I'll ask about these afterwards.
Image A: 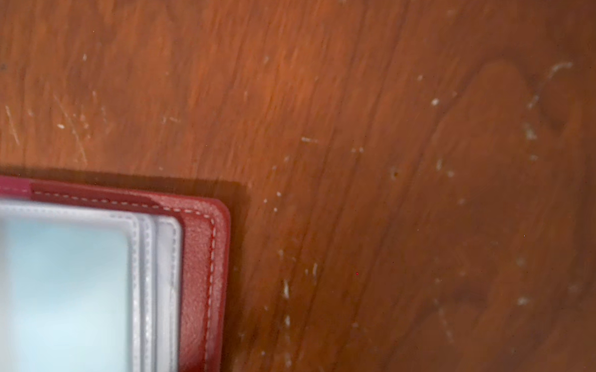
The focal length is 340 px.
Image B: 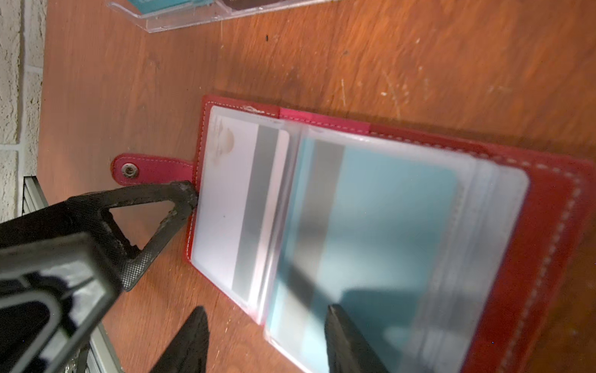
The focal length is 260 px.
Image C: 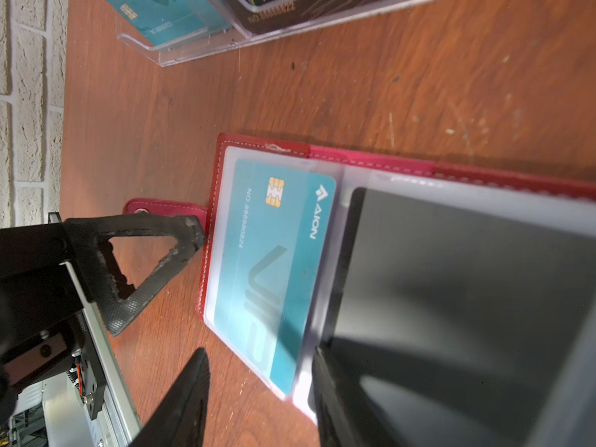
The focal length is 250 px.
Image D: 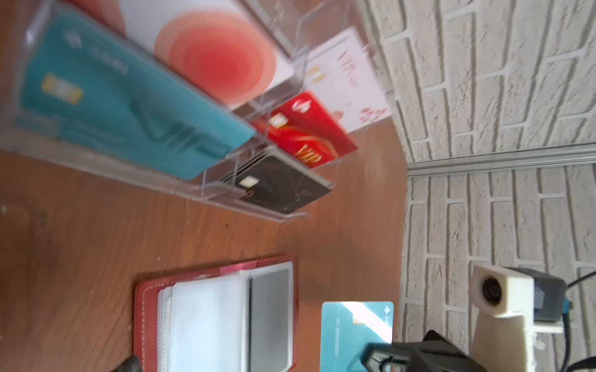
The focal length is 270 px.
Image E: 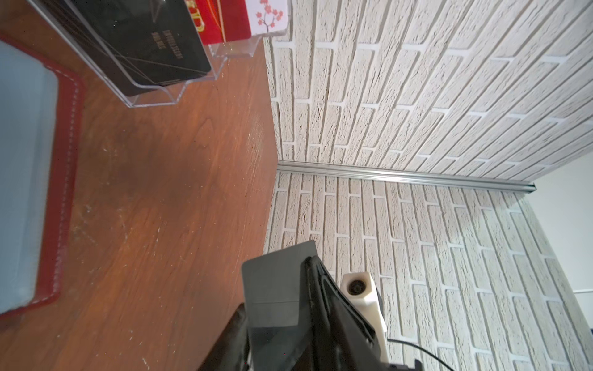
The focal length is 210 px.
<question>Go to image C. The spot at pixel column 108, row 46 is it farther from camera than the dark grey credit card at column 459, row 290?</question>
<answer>yes</answer>
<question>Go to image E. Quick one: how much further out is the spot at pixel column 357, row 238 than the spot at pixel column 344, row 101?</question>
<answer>approximately 0.136 m</answer>
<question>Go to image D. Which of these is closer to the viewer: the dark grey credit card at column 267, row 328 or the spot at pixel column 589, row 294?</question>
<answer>the dark grey credit card at column 267, row 328</answer>
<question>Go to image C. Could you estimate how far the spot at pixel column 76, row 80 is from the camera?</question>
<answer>approximately 0.315 m</answer>
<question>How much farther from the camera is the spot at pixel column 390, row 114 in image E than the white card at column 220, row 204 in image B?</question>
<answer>0.459 m</answer>
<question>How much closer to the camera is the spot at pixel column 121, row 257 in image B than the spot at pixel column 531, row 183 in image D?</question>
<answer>0.558 m</answer>
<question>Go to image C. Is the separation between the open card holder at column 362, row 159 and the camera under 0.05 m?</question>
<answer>no</answer>
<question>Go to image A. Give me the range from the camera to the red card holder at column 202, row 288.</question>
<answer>approximately 0.085 m</answer>
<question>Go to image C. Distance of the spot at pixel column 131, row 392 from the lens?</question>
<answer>approximately 0.236 m</answer>
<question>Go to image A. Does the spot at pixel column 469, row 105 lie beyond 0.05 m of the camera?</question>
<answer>yes</answer>
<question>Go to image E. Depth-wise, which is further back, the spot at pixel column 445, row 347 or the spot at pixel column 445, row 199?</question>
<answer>the spot at pixel column 445, row 199</answer>
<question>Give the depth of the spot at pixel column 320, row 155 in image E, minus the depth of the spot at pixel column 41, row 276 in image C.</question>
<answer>0.683 m</answer>
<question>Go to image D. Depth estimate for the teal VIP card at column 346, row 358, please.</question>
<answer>approximately 0.193 m</answer>
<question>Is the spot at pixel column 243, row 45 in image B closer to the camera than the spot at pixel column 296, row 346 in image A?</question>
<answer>no</answer>
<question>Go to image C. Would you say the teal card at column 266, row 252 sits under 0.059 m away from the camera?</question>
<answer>no</answer>
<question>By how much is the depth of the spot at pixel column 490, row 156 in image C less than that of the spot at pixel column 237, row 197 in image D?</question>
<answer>0.107 m</answer>
